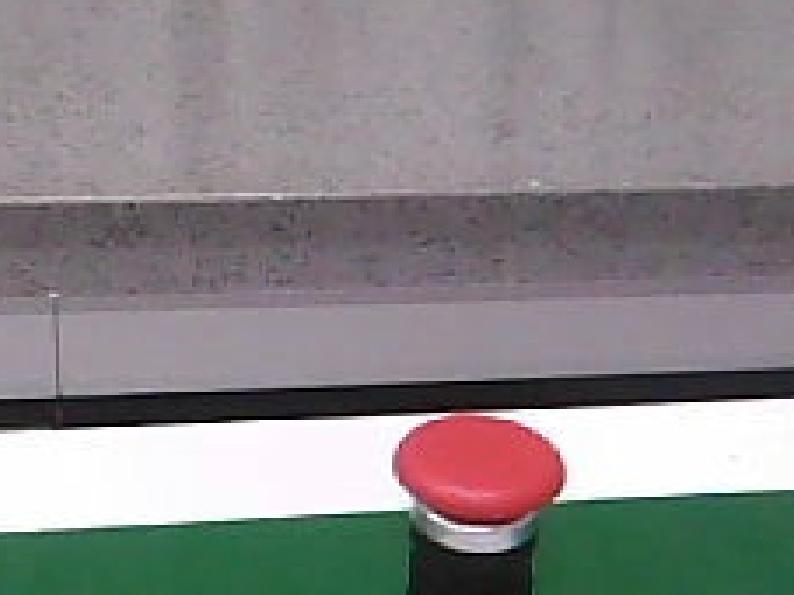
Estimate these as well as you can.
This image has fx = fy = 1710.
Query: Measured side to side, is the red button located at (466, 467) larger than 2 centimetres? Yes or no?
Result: Yes
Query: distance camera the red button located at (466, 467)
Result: 0.360 metres
